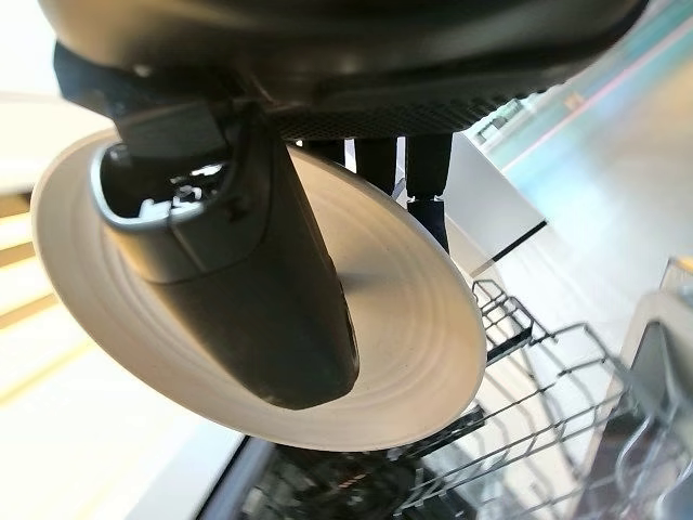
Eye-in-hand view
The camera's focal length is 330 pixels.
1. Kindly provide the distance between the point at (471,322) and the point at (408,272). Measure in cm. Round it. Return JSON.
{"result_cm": 3}
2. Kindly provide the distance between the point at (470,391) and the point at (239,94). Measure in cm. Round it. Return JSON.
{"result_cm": 12}
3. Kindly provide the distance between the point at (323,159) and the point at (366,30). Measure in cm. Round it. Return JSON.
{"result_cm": 5}
